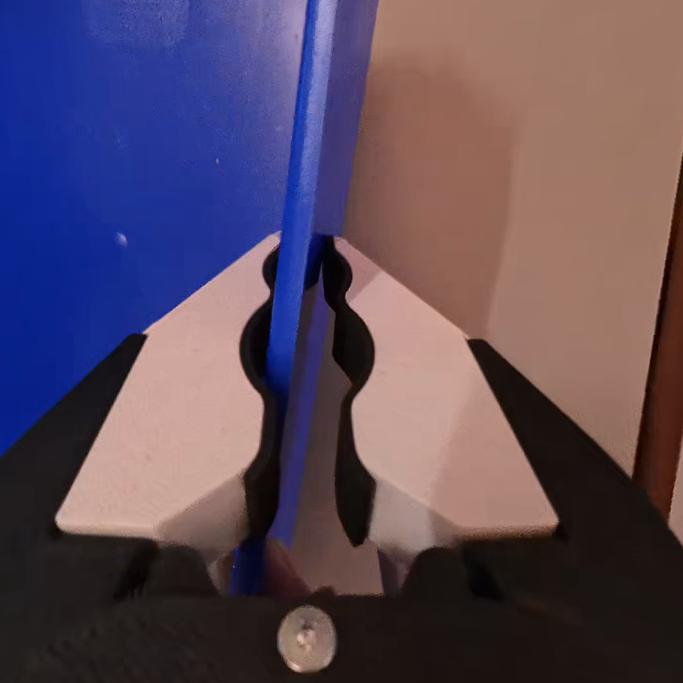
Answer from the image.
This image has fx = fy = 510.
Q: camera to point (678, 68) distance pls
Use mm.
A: That's 243 millimeters.
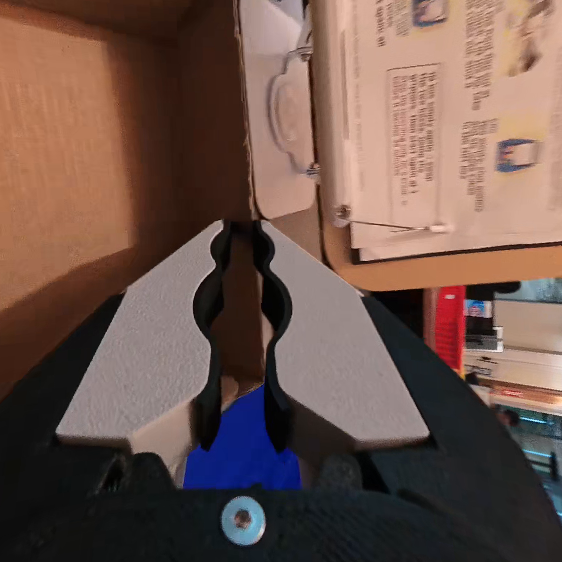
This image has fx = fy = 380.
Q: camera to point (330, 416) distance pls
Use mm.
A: That's 70 millimeters.
